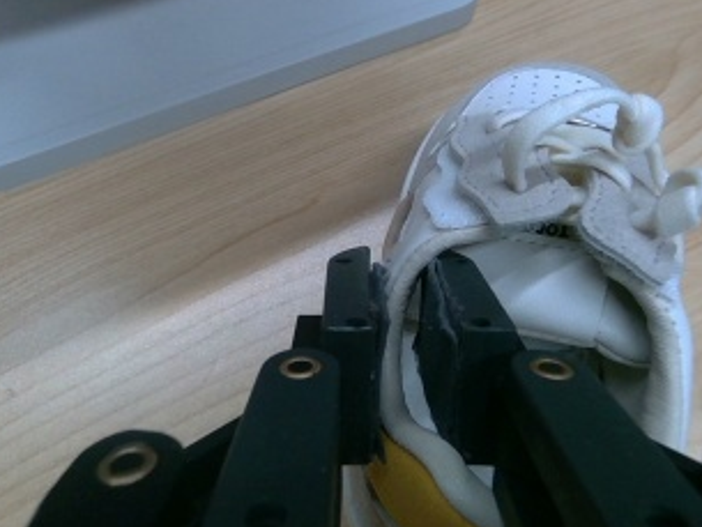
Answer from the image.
distance from camera to the spot at pixel [258, 429]?
1) 60 mm
2) 128 mm
3) 28 mm
4) 274 mm
Answer: 1
What's the range from the camera to the white shoe at [551, 201]?
1) 97 mm
2) 155 mm
3) 37 mm
4) 60 mm
Answer: 1
The spot at pixel [489, 406] vs the spot at pixel [408, 295], which is nearer the lens?
1) the spot at pixel [408, 295]
2) the spot at pixel [489, 406]
Answer: 2
Depth of the spot at pixel [643, 222] from the viewer?
1) 182 mm
2) 93 mm
3) 66 mm
4) 130 mm
Answer: 2
distance camera the spot at pixel [194, 251]
1) 183 mm
2) 293 mm
3) 71 mm
4) 114 mm
Answer: 1
Estimate the camera's range to the spot at pixel [304, 116].
1) 64 mm
2) 116 mm
3) 209 mm
4) 377 mm
Answer: 3
Checking: how far is the white shoe at [551, 201] from the spot at pixel [489, 406]?
1) 43 mm
2) 30 mm
3) 21 mm
Answer: 1
